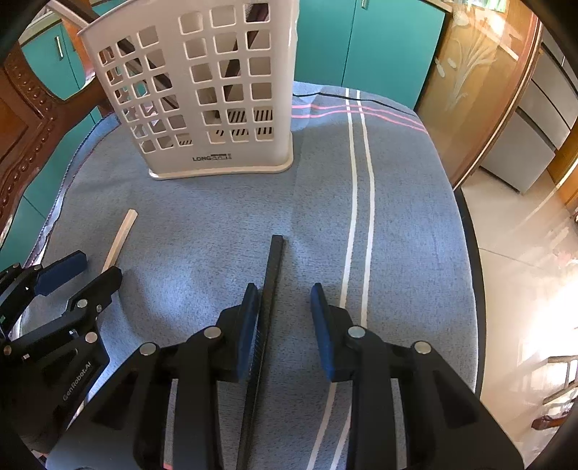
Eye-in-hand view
The image puts the spot at pixel (175, 162) at a depth of 16.2 cm.
The image puts the spot at pixel (358, 299) at a depth of 12.2 cm.
In the depth comparison of the spot at pixel (160, 199) and the spot at pixel (178, 94), the closer one is the spot at pixel (178, 94).
Looking through the camera, the spot at pixel (355, 164) is about 16.9 cm away.
The camera is separated from the spot at pixel (149, 278) by 12.8 cm.
The depth of the spot at pixel (286, 409) is 9.1 cm.
The straight-line distance between the spot at pixel (178, 94) and the spot at pixel (286, 409) is 19.5 cm.
